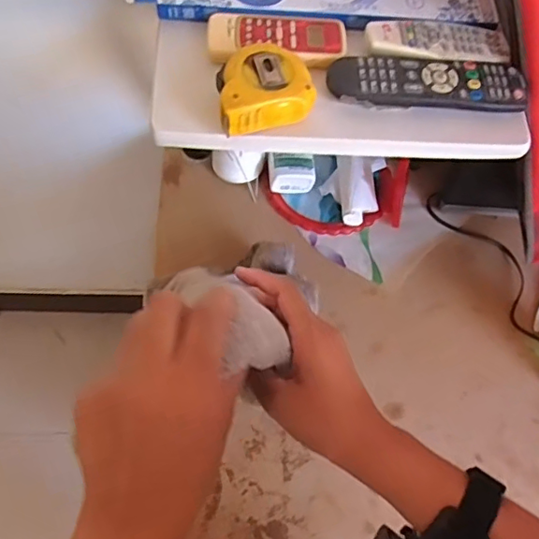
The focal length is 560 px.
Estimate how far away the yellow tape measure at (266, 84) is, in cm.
49.4
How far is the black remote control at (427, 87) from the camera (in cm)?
52.1
